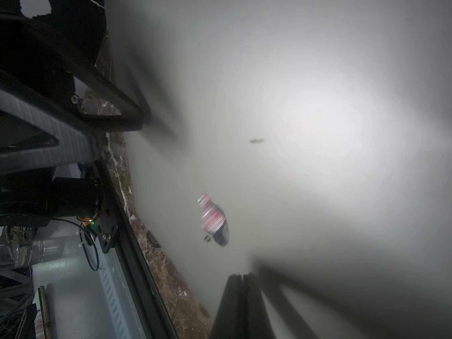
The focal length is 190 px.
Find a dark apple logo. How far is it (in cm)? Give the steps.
Location: (214, 222)
Edges: (204, 194), (221, 246)
Span in the image = sqrt((221 - 204)^2 + (246 - 194)^2) = 55 px
Actual span: about 3.3 cm
Depth = focal length * actual span / span in the image = 190 * 3.3 / 55 = 11.4 cm
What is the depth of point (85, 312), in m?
0.37
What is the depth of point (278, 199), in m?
0.08
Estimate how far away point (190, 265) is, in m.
0.16
